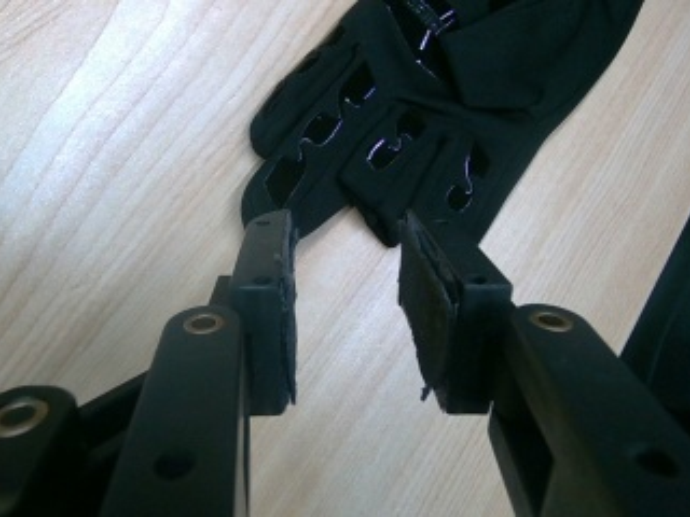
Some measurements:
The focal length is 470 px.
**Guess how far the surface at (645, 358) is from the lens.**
approximately 9.8in

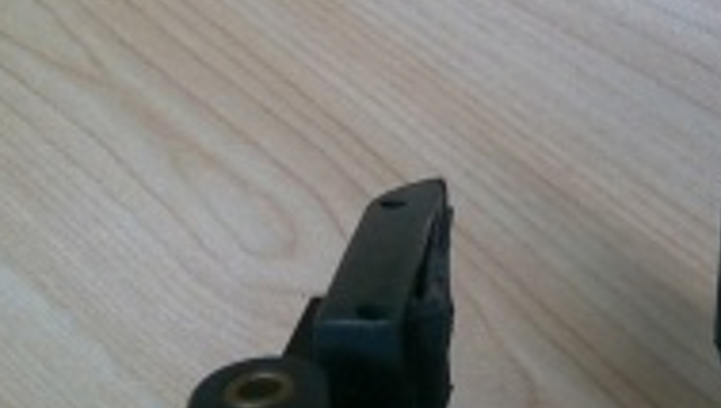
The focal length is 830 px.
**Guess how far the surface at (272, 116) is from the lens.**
approximately 6.1in

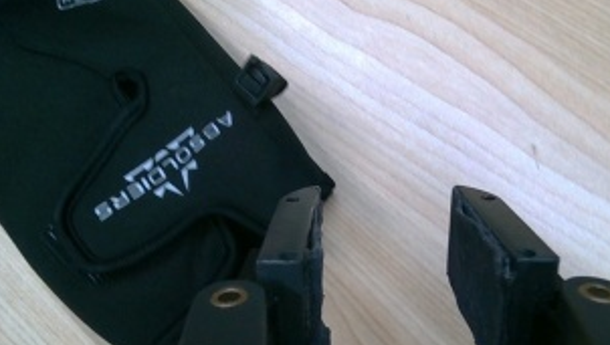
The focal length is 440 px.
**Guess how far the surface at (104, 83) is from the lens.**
approximately 6.4in

